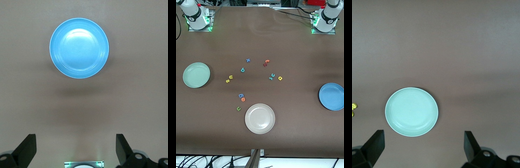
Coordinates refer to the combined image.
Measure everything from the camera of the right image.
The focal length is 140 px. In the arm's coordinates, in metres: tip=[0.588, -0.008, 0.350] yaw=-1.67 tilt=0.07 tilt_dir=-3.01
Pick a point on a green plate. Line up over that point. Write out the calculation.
Green plate: at (411, 111)
Spot straight below the gripper: (428, 82)
Error right in the image ≈ -0.070 m
Error up in the image ≈ -0.113 m
Image right, in the arm's axes = (cos(yaw), sin(yaw)) = (cos(-1.67), sin(-1.67)) = (-0.099, -0.995)
Image up, in the arm's axes = (-sin(yaw), cos(yaw)) = (0.995, -0.099)
Move = error right × image right + error up × image up = -0.070 × (-0.099, -0.995) + (-0.113) × (0.995, -0.099) = (-0.106, 0.081) m
Target = tip + move = (0.588, -0.008) + (-0.106, 0.081) = (0.482, 0.073) m
Length of the move = √((-0.106)² + 0.081²) = 0.133 m
Lined up before the move (within 0.02 m)? 0.133 ≥ 0.02, so no
